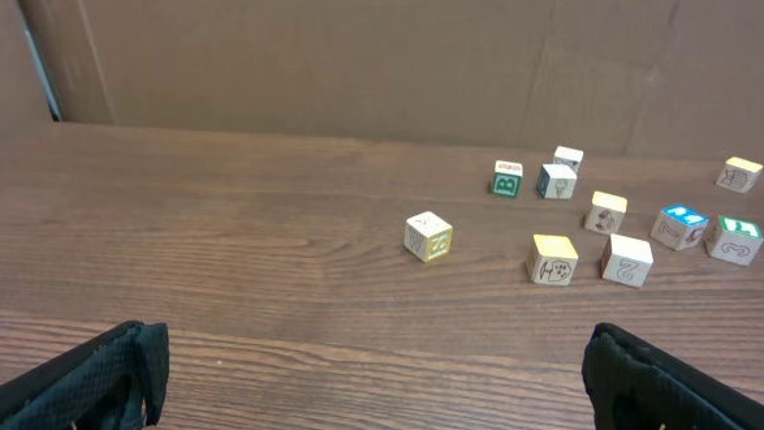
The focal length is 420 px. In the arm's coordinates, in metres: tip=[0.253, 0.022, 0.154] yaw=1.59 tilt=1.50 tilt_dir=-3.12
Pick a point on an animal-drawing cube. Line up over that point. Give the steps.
Animal-drawing cube: at (680, 226)
Going straight down, the gripper lands: below the picture
Offset right in the picture: about 0.307 m
Offset up in the picture: about 0.266 m
Picture right, in the arm's axes = (cos(yaw), sin(yaw)) = (cos(1.59), sin(1.59)) = (-0.019, 1.000)
Picture up, in the arm's axes = (-sin(yaw), cos(yaw)) = (-1.000, -0.019)
Move = offset right * picture right + offset up * picture up = 0.307 * (-0.019, 1.000) + 0.266 * (-1.000, -0.019) = (-0.272, 0.302) m
New position = tip + move = (0.253, 0.022) + (-0.272, 0.302) = (-0.019, 0.324) m
Distance to move = sqrt((-0.272)^2 + 0.302^2) = 0.406 m
Lined up already (within 0.02 m)? 0.406 >= 0.02, so no
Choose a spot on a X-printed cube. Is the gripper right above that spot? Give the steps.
X-printed cube: at (506, 170)
Going straight down, the gripper lands: below the picture
Offset right in the picture: about 0.170 m
Offset up in the picture: about 0.366 m
Picture right, in the arm's axes = (cos(yaw), sin(yaw)) = (cos(1.59), sin(1.59)) = (-0.019, 1.000)
Picture up, in the arm's axes = (-sin(yaw), cos(yaw)) = (-1.000, -0.019)
Move = offset right * picture right + offset up * picture up = 0.170 * (-0.019, 1.000) + 0.366 * (-1.000, -0.019) = (-0.369, 0.163) m
New position = tip + move = (0.253, 0.022) + (-0.369, 0.163) = (-0.116, 0.185) m
Distance to move = sqrt((-0.369)^2 + 0.163^2) = 0.403 m
Lined up (within 0.02 m)? 0.403 >= 0.02, so no
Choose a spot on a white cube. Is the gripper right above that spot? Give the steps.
White cube: at (627, 254)
Going straight down, the gripper lands: below the picture
Offset right in the picture: about 0.228 m
Offset up in the picture: about 0.215 m
Picture right, in the arm's axes = (cos(yaw), sin(yaw)) = (cos(1.59), sin(1.59)) = (-0.019, 1.000)
Picture up, in the arm's axes = (-sin(yaw), cos(yaw)) = (-1.000, -0.019)
Move = offset right * picture right + offset up * picture up = 0.228 * (-0.019, 1.000) + 0.215 * (-1.000, -0.019) = (-0.219, 0.224) m
New position = tip + move = (0.253, 0.022) + (-0.219, 0.224) = (0.034, 0.246) m
Distance to move = sqrt((-0.219)^2 + 0.224^2) = 0.313 m
Lined up (within 0.02 m)? 0.313 >= 0.02, so no
